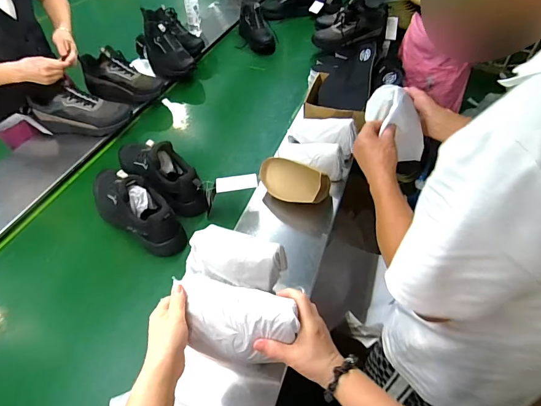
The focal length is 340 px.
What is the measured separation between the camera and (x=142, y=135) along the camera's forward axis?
131.2cm

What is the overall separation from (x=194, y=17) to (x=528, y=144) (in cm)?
166.6

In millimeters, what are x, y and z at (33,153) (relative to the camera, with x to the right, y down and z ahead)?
(-766, -159, 1106)

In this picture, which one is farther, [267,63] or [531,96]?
[267,63]

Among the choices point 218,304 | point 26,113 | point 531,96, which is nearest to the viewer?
point 531,96

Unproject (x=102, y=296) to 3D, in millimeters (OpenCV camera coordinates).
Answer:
(-405, 225, 826)

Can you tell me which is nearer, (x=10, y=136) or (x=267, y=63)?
(x=10, y=136)

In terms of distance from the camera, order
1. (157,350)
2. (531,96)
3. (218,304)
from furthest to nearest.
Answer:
(218,304) → (157,350) → (531,96)

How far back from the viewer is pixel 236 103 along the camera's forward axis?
1.395 metres

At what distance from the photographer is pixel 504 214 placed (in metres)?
0.256

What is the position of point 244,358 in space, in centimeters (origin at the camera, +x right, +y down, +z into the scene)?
(-3.6, 21.5, 47.2)

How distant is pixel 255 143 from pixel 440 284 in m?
0.942

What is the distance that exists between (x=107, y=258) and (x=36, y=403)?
0.329 m

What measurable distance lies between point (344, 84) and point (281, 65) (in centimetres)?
40.0

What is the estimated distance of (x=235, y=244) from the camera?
2.119ft

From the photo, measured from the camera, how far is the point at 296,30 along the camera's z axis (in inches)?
63.77

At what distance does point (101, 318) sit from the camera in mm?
797

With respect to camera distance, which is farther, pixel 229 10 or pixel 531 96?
pixel 229 10

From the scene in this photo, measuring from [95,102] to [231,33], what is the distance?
879 mm

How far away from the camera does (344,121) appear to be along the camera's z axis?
1.007 m

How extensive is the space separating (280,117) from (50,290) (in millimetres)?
885

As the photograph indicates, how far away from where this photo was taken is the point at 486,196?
0.863 feet

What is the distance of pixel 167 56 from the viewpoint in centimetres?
136.4
